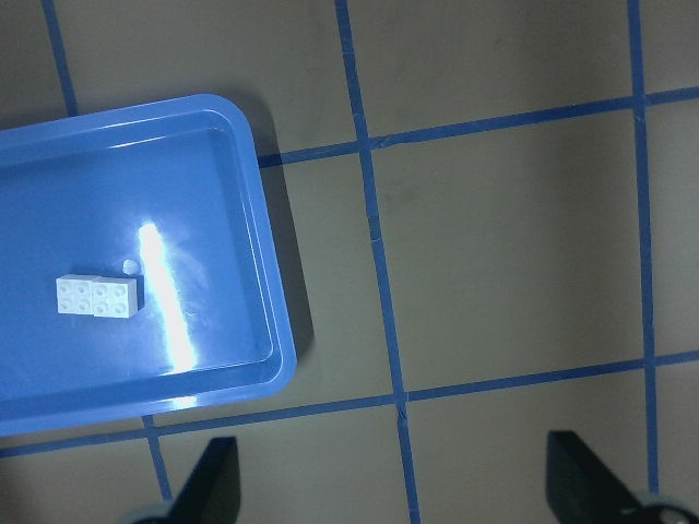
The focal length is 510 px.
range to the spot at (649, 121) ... 432 millimeters
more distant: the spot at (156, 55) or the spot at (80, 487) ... the spot at (80, 487)
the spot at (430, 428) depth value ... 493 millimeters
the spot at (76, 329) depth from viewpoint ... 476 millimeters
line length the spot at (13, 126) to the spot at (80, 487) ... 355 millimeters
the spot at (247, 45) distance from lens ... 424 millimeters
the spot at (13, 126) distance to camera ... 440 millimeters
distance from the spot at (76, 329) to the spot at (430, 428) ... 349 millimeters
